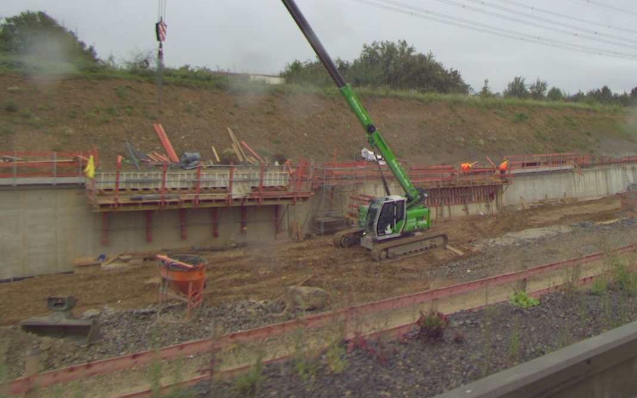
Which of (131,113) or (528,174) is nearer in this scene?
(131,113)

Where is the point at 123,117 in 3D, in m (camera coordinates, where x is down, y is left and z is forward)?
(-4.83, 11.68, 37.11)

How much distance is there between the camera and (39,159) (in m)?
31.5

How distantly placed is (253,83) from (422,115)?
15237mm

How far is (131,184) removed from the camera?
3064cm

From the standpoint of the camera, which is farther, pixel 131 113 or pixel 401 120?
pixel 401 120

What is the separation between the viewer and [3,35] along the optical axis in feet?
195

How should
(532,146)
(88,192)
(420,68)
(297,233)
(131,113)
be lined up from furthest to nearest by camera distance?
(420,68), (532,146), (131,113), (297,233), (88,192)

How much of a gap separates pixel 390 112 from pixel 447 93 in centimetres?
995

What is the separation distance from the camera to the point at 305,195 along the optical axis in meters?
33.8

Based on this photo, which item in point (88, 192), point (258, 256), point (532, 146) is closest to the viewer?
point (258, 256)

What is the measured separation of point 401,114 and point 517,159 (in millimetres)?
11135

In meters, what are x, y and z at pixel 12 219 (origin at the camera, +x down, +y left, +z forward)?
(0.80, 13.64, 28.49)

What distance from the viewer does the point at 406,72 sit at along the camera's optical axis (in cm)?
6960

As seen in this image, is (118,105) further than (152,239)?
Yes

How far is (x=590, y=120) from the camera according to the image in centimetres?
6506

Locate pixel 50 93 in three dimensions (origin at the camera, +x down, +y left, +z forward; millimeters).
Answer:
(-6132, 15877, 36986)

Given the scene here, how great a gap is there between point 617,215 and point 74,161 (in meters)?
33.5

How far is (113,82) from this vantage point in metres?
40.4

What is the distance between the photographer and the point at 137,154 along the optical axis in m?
34.6

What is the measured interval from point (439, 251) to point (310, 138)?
16291mm

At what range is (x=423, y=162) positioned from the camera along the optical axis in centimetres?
4476

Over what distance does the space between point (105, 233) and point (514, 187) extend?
3116 cm
